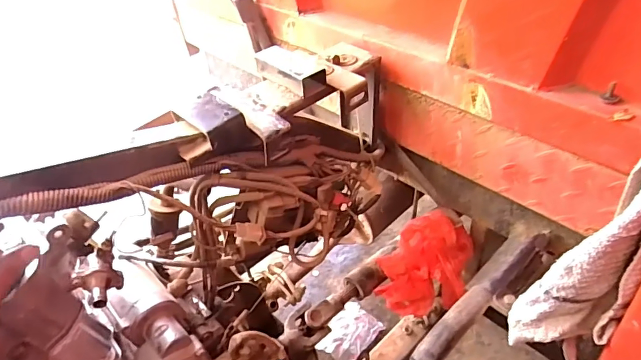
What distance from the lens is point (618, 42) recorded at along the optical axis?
0.467 meters

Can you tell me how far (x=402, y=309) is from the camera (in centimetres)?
71.6

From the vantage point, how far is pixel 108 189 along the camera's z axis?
0.432m

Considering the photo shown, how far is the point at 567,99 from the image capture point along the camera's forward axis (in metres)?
0.493

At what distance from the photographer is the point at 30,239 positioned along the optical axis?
1.577 feet

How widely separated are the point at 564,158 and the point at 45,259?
0.585 meters

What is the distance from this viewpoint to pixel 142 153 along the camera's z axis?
0.461m

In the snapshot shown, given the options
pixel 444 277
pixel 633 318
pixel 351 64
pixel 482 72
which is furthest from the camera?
pixel 444 277

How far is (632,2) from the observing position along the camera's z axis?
0.448m

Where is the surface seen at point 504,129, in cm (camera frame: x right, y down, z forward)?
(23.4, -6.5, 56.7)

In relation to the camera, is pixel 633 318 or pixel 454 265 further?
pixel 454 265

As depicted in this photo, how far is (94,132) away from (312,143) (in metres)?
0.721

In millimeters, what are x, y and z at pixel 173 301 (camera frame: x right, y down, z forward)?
(-183, 151, 553)

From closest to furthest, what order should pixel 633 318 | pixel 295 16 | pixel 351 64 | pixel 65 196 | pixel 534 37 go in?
pixel 633 318, pixel 65 196, pixel 534 37, pixel 351 64, pixel 295 16

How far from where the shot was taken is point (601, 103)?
1.553 feet

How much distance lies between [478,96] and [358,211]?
0.756ft

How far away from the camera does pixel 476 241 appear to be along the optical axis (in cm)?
74.2

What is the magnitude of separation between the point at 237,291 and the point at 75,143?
67.9cm

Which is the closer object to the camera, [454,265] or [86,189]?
[86,189]

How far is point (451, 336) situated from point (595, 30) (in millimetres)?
355

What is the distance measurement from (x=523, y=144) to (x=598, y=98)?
98mm

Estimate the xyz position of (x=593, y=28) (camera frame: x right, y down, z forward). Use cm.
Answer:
(29.0, -16.1, 47.3)

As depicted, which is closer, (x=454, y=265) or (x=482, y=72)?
(x=482, y=72)
